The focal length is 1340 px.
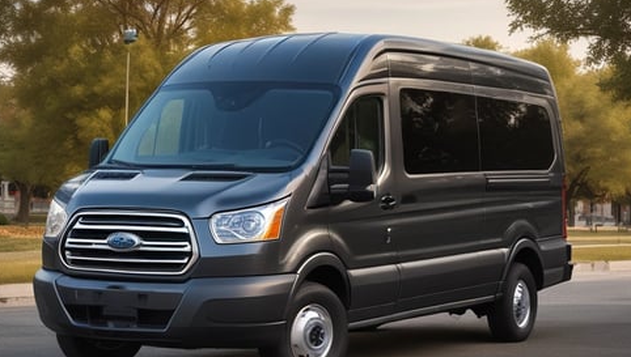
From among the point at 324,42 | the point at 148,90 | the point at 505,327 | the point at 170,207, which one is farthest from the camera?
the point at 148,90

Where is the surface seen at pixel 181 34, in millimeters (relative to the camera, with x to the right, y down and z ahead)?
(-5518, -5922, 55187)

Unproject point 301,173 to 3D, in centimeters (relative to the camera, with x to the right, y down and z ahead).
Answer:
(-10, -4, 953)

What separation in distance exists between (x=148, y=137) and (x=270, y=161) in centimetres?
128

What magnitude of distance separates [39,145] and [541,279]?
140 feet

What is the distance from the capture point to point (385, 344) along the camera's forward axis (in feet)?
41.6

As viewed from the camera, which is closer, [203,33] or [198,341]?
[198,341]

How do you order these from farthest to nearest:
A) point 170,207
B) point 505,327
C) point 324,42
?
1. point 505,327
2. point 324,42
3. point 170,207

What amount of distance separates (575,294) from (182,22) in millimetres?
36231

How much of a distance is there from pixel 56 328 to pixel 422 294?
305cm

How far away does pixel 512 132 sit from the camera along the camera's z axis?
13.1 metres

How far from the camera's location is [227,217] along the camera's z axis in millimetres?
9085

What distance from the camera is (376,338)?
522 inches

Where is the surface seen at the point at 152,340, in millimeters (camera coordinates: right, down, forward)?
(-1106, 1102, 9129)

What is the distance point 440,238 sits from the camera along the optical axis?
1125cm

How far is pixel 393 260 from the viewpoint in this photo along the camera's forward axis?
34.7 feet

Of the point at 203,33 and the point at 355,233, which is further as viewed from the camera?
the point at 203,33

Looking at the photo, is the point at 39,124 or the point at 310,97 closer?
the point at 310,97

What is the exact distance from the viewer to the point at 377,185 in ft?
34.1

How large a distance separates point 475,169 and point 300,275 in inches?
125

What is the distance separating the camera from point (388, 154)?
1059 centimetres

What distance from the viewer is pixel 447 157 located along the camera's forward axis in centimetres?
1156

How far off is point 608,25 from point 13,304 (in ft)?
49.4
